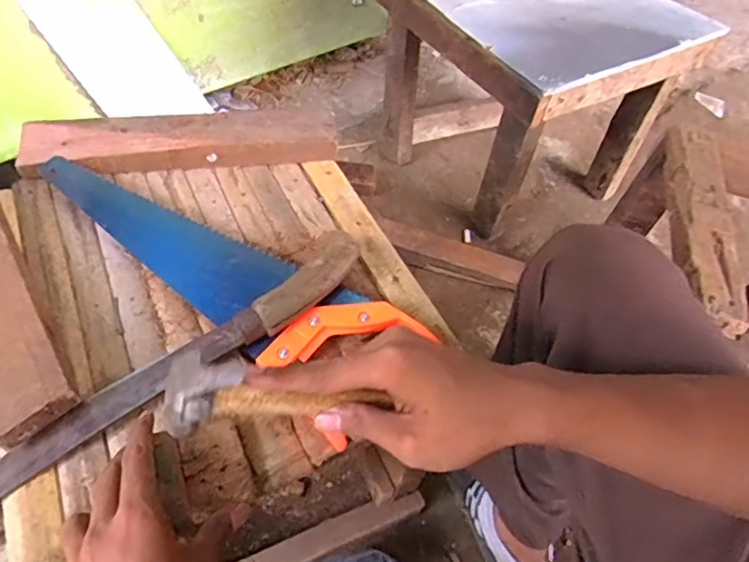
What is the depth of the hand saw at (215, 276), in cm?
52.1
